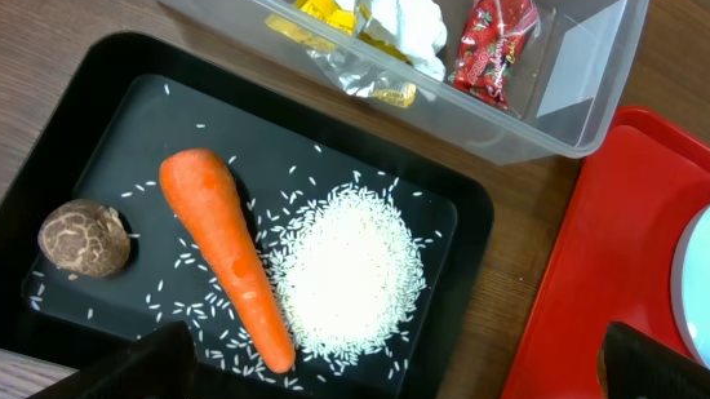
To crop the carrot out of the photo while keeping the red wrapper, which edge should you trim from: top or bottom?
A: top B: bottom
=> B: bottom
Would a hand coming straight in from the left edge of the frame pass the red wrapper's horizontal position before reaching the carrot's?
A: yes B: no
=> B: no
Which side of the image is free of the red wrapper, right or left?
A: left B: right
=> A: left
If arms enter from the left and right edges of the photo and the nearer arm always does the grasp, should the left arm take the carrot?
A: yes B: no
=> A: yes
